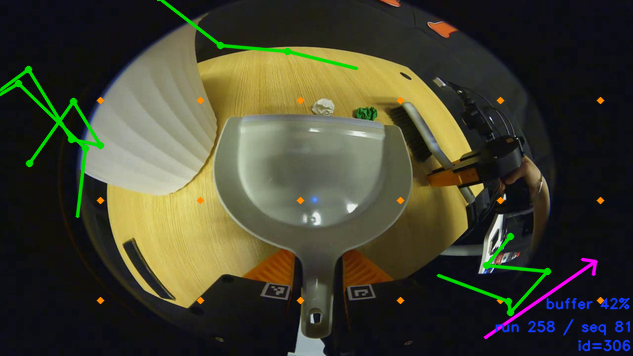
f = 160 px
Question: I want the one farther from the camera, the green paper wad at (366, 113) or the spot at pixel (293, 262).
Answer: the green paper wad at (366, 113)

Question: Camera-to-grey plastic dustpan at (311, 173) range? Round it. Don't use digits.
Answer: seventeen centimetres

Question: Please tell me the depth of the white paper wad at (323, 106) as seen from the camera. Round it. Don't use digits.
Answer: twenty-five centimetres

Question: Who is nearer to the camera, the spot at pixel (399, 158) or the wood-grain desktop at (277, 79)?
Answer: the spot at pixel (399, 158)

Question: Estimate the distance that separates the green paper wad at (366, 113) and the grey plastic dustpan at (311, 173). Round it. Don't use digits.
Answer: twenty-one centimetres

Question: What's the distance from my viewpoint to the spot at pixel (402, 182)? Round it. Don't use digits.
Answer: fifteen centimetres

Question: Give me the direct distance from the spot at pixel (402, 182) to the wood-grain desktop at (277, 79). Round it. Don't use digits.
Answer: thirty-three centimetres

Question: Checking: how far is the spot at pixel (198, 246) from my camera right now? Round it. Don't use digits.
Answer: seventeen centimetres

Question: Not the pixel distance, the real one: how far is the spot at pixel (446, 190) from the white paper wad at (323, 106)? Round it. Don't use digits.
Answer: thirty-six centimetres

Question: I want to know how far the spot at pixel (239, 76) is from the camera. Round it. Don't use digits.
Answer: twenty-six centimetres

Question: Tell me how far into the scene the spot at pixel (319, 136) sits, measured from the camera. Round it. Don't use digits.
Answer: seventeen centimetres

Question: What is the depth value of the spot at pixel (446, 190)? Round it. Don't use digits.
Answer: twenty-nine centimetres

